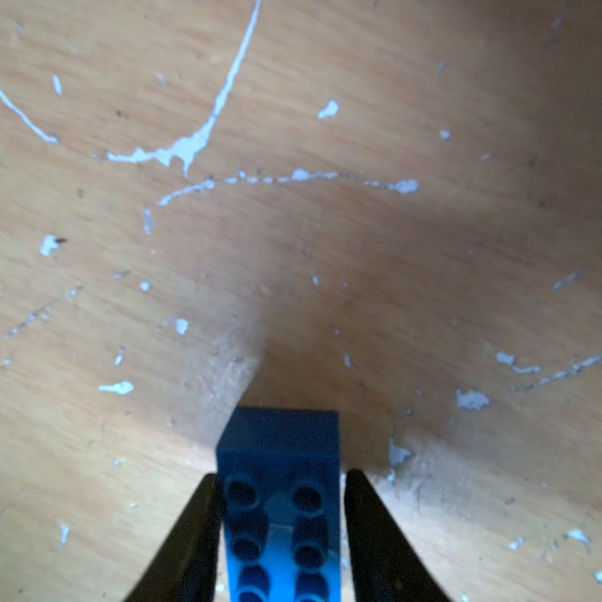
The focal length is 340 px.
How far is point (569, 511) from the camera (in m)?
0.093
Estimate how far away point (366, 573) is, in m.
0.064
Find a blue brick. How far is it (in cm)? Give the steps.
Location: (276, 450)
Opposite edges: (226, 505), (340, 504)
Span in the image = sqrt((340 - 226)^2 + (505 - 504)^2) = 114 px
Real span ≈ 2.8 cm
Depth = focal length * real span / span in the image = 340 * 2.8 / 114 = 8.4 cm
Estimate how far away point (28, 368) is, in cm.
10.8
